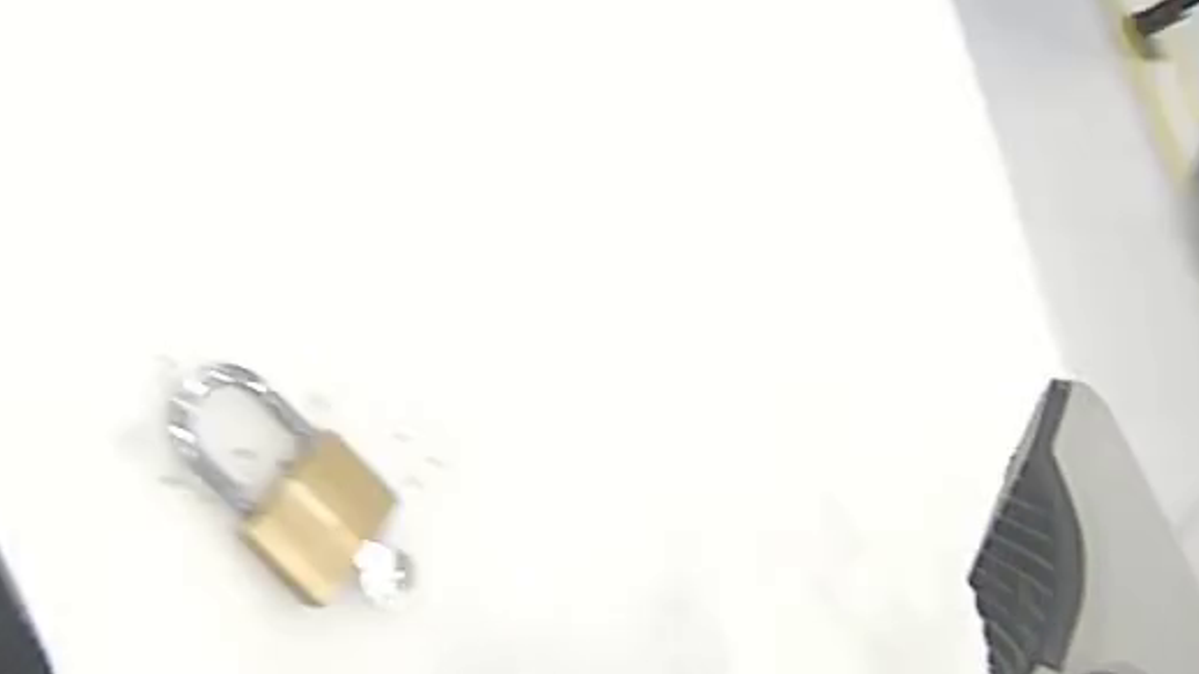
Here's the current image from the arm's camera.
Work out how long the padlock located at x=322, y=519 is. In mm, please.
96 mm
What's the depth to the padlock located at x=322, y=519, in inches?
13.6 in
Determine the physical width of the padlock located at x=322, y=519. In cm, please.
4.4 cm
